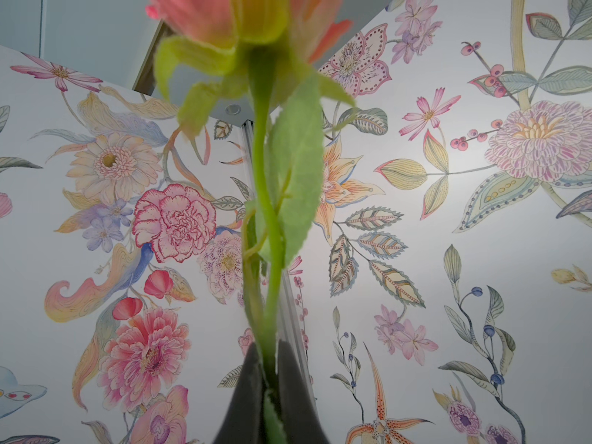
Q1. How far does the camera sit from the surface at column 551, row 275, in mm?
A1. 330 mm.

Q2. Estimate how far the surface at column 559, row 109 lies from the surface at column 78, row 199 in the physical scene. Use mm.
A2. 657 mm.

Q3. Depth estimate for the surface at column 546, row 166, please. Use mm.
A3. 333 mm.

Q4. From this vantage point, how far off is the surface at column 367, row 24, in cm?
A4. 48.1 cm.

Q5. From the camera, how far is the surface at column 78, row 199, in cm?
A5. 35.5 cm.

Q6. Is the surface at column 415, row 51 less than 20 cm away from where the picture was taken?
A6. No.

